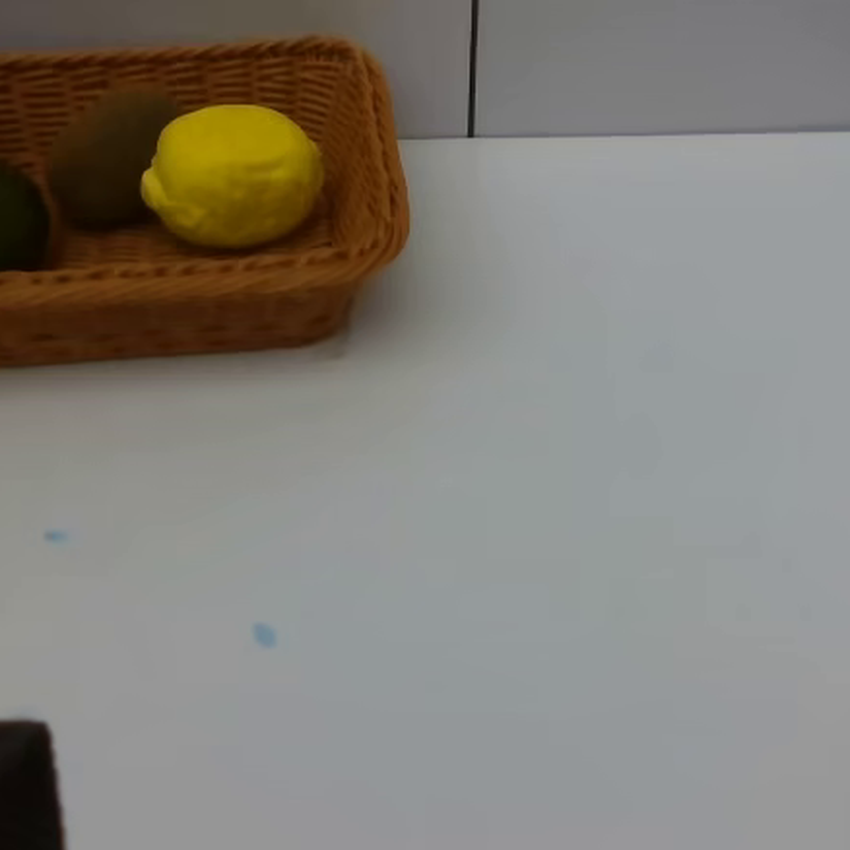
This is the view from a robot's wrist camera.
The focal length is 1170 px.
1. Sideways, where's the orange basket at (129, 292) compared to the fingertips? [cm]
Best guess: 12.3 centimetres to the left.
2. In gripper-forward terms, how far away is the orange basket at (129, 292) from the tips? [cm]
Approximately 37.2 centimetres.
